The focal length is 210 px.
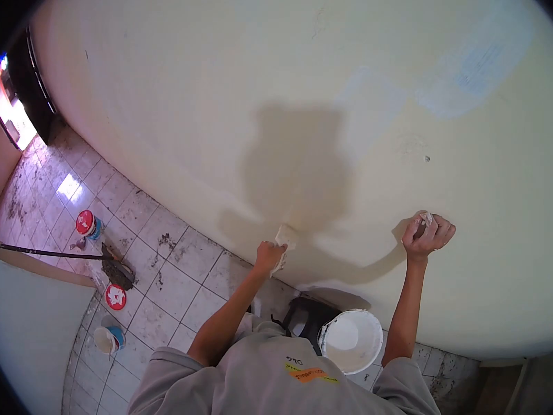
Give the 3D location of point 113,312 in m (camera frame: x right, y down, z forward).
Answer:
(-1.248, 0.762, 1.094)

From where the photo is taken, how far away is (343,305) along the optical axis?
3.839ft

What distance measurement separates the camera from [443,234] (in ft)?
0.910

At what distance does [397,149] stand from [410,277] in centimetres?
26.3

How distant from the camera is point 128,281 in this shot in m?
1.159

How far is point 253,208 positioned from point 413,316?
1.724 ft

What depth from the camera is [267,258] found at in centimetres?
46.0

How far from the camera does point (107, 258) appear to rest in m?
1.182

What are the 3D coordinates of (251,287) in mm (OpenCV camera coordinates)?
(-55, 169, 424)

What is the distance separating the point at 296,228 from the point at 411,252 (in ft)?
1.105

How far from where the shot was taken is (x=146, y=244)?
1298mm

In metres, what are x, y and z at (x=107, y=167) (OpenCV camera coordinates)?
(-1.615, -0.396, 1.514)

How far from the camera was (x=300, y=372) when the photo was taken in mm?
229

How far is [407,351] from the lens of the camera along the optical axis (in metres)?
0.290

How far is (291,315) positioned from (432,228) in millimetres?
1100

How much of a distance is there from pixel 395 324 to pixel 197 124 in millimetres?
613

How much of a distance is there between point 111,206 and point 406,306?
1.930 meters

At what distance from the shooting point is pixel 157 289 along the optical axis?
120.3cm
